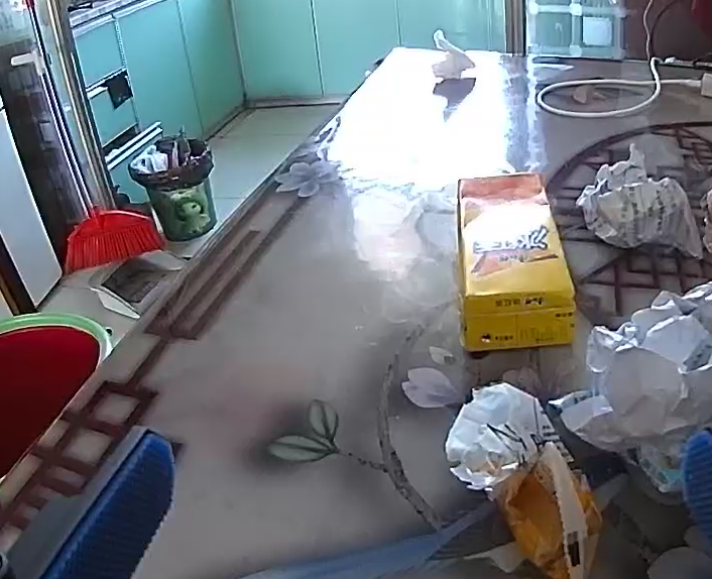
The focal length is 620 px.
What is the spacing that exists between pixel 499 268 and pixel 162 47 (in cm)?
242.0

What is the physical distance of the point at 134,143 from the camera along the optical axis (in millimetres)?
2150

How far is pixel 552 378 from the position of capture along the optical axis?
30.0 cm

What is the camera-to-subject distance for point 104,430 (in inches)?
12.26

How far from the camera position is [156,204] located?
196.8cm

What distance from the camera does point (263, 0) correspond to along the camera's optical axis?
2733mm

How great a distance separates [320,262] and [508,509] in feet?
0.775

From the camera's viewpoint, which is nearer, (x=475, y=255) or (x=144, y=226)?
(x=475, y=255)

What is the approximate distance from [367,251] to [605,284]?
0.158 meters

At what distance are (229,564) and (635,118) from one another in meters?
0.540

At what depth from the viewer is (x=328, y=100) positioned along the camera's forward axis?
296.8 centimetres

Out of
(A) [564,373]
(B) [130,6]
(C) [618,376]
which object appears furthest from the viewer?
(B) [130,6]

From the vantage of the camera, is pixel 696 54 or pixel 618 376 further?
pixel 696 54

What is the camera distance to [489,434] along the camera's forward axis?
230 millimetres

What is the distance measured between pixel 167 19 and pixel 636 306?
2.495 metres

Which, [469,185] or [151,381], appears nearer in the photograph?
[151,381]

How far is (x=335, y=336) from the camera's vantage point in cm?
35.1

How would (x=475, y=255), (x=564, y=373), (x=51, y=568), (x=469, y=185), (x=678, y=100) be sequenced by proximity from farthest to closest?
1. (x=678, y=100)
2. (x=469, y=185)
3. (x=475, y=255)
4. (x=564, y=373)
5. (x=51, y=568)

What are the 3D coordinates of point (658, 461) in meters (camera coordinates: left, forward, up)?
(-0.111, 0.207, -0.066)

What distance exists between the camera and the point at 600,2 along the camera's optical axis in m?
1.127

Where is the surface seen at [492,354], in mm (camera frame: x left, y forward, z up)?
(-71, 320, -34)

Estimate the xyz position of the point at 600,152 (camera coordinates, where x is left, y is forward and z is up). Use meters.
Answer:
(-0.210, 0.499, 0.118)

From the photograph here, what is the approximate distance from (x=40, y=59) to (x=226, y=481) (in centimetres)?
154.1
